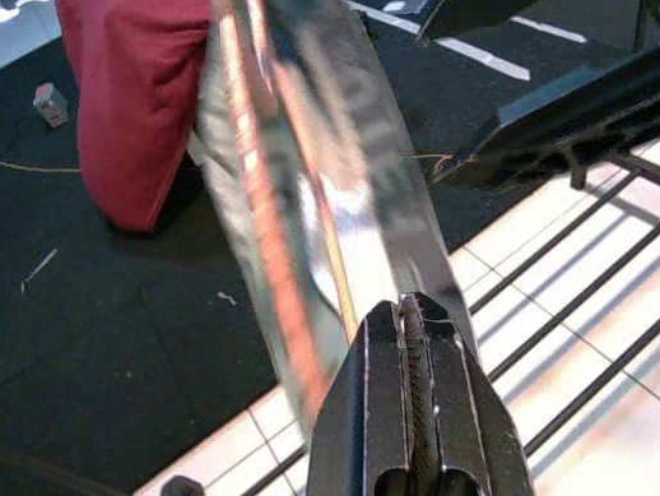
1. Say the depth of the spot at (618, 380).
31.9 inches
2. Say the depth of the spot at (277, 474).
30.9 inches
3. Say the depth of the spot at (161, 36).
44.6 inches
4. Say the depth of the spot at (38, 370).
45.1 inches
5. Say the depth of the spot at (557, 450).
30.8 inches
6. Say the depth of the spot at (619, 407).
31.1 inches
